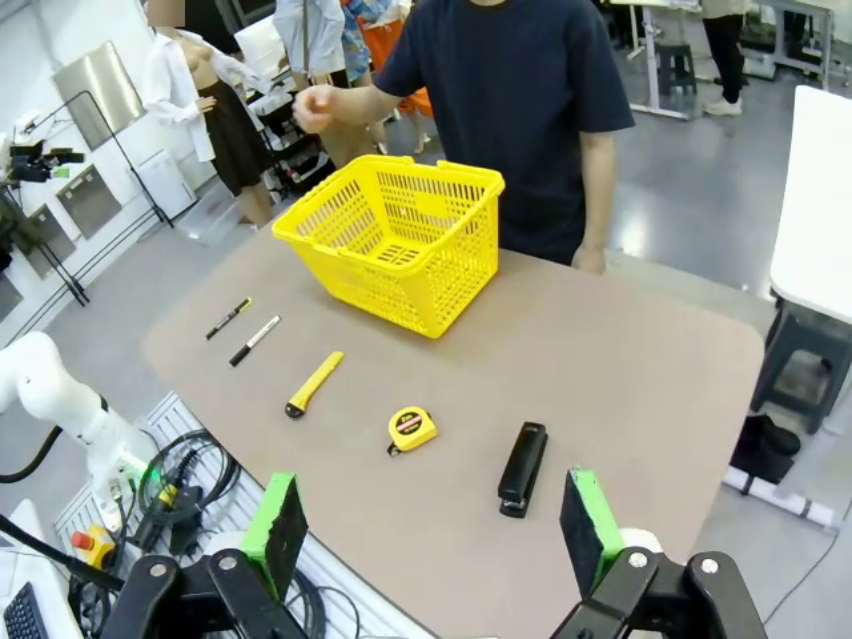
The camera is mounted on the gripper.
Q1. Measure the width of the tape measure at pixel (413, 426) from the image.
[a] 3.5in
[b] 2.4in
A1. [b] 2.4in

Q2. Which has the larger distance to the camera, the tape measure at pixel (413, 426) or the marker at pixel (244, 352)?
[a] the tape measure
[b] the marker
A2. [b] the marker

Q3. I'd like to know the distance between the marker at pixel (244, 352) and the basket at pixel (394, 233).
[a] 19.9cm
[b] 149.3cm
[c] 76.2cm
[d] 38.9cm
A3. [d] 38.9cm

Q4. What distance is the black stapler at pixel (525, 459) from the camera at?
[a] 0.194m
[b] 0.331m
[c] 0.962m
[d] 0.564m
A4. [d] 0.564m

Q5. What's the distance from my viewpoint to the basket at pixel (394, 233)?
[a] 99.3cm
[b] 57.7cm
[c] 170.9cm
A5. [a] 99.3cm

